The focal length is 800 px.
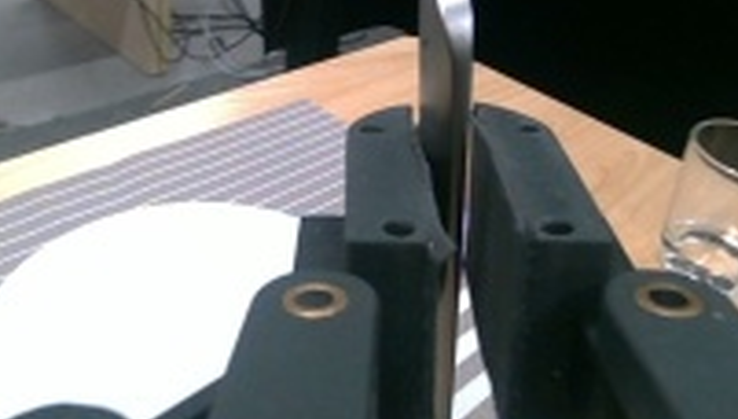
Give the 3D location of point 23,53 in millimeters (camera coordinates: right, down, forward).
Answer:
(-805, -364, 1818)

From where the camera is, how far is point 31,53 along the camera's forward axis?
1.822 meters

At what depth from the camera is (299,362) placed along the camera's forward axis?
0.211 feet

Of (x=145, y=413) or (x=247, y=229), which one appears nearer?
(x=145, y=413)

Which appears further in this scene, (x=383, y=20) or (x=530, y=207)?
(x=383, y=20)

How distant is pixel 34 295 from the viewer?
388mm

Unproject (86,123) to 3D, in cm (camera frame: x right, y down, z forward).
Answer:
(-57.5, -17.7, 160.3)

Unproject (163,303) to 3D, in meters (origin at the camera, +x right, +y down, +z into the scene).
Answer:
(-0.104, 0.047, 0.410)

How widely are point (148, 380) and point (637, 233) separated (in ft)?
1.056

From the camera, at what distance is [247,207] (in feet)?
1.512

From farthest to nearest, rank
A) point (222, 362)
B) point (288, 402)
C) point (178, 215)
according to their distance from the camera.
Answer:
point (178, 215), point (222, 362), point (288, 402)

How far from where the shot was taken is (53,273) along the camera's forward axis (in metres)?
0.399

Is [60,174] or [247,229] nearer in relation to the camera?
[247,229]

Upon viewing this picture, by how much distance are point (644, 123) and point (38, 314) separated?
4.000 feet

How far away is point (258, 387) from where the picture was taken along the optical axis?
62mm

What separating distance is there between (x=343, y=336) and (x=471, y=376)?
349 mm

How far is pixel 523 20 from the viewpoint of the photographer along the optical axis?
1510mm

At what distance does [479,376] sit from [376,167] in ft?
1.074

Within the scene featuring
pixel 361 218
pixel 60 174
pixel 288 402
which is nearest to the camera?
pixel 288 402

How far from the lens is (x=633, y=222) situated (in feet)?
1.757

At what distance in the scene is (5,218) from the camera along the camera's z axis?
45.0 centimetres

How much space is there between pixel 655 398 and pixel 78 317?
14.53 inches

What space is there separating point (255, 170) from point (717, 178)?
0.280m
